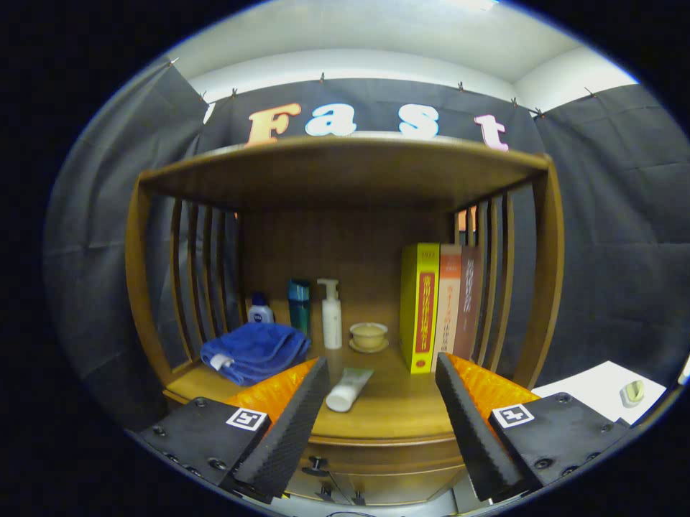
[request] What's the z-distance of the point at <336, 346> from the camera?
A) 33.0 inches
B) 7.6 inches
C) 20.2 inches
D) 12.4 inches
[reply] C
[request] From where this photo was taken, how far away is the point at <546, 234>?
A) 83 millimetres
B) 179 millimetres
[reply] B
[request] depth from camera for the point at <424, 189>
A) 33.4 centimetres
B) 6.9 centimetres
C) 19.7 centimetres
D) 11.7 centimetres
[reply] A
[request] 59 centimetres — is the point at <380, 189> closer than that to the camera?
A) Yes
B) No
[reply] A
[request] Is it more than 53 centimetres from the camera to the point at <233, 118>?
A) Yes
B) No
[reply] A
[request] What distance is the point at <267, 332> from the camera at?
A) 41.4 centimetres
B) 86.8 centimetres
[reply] A
